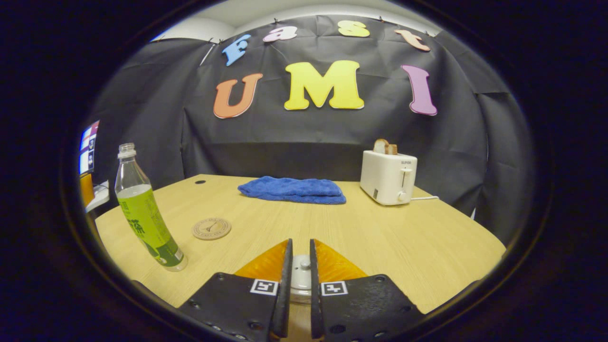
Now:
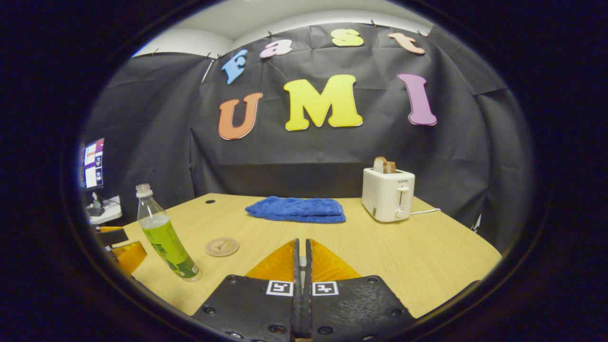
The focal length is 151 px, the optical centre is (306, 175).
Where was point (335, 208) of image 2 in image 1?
[334, 188]
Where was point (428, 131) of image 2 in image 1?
[428, 121]
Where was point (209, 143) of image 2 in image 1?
[202, 122]
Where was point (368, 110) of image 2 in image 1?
[370, 95]
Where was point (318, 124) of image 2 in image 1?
[318, 105]
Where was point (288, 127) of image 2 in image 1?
[286, 106]
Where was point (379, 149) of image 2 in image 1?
[379, 134]
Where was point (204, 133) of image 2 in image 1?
[197, 112]
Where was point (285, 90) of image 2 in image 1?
[286, 72]
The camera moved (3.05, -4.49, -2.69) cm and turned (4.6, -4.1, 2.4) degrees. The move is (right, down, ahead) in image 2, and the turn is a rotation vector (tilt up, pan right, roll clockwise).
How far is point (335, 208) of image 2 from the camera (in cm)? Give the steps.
In image 1: (334, 188)
Lens distortion: too large to triangulate
Depth by eye ≈ 51.5 cm
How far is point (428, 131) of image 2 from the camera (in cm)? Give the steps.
In image 1: (428, 121)
Lens distortion: too large to triangulate
Depth by eye ≈ 47.6 cm
